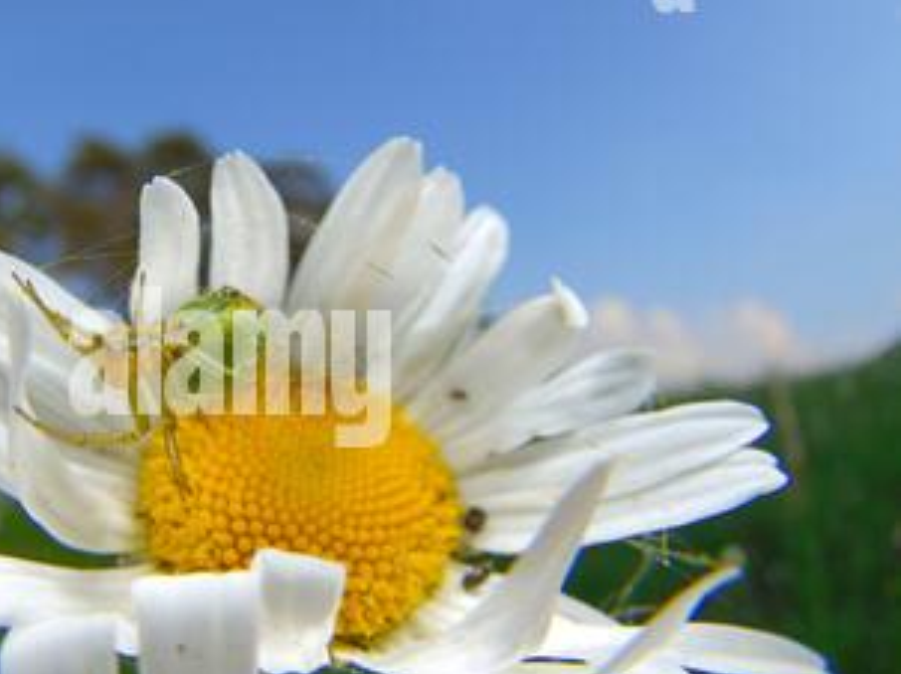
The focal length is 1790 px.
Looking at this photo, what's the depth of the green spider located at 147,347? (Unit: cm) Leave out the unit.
8.9
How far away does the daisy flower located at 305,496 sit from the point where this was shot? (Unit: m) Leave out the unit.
0.090
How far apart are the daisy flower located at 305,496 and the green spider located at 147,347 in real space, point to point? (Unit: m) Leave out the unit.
0.011
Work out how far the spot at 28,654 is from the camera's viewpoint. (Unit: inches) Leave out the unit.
2.8
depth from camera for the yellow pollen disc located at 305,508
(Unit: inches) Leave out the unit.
3.5
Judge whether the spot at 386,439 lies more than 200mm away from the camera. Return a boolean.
false
